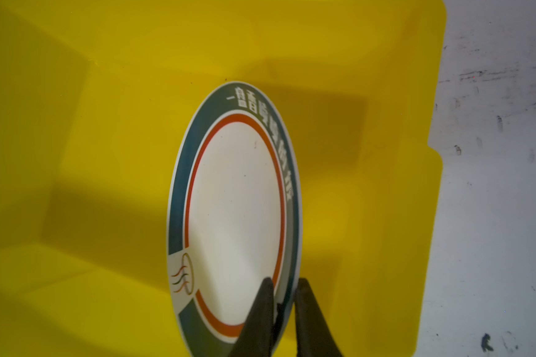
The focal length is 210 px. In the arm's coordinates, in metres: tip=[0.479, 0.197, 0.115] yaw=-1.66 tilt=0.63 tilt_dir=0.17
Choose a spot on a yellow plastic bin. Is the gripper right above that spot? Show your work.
Yellow plastic bin: pixel (106, 62)
Where the gripper would land: (280, 288)
Gap right in the image ≈ -0.224 m
Gap up in the image ≈ 0.190 m
Image right, in the arm's axes = (cos(yaw), sin(yaw)) = (cos(-1.66), sin(-1.66)) = (-0.089, -0.996)
Image up, in the arm's axes = (-sin(yaw), cos(yaw)) = (0.996, -0.089)
Move = gap right × image right + gap up × image up = -0.224 × (-0.089, -0.996) + 0.190 × (0.996, -0.089) = (0.209, 0.206) m
Target = tip + move = (0.479, 0.197) + (0.209, 0.206) = (0.688, 0.403) m
Distance to move = √(0.209² + 0.206²) = 0.293 m
Lined up (within 0.02 m)? 0.293 ≥ 0.02, so no
